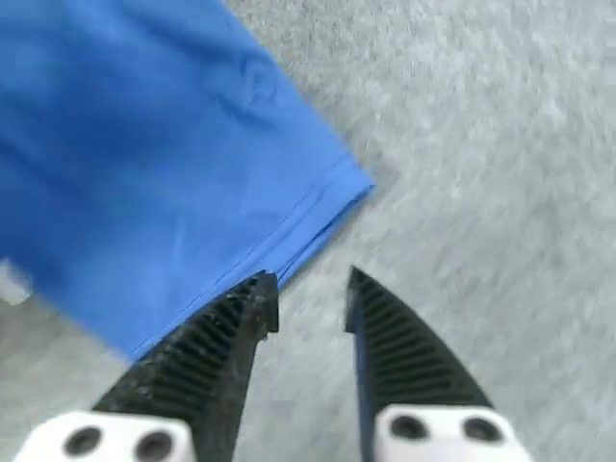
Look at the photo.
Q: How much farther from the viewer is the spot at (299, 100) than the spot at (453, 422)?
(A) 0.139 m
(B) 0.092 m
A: A
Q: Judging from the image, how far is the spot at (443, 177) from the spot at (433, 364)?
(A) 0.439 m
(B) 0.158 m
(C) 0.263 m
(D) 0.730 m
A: B
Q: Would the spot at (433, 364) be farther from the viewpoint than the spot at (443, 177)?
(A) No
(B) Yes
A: A
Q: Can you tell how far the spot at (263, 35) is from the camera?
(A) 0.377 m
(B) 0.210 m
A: B
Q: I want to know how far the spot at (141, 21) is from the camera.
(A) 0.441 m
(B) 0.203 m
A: B
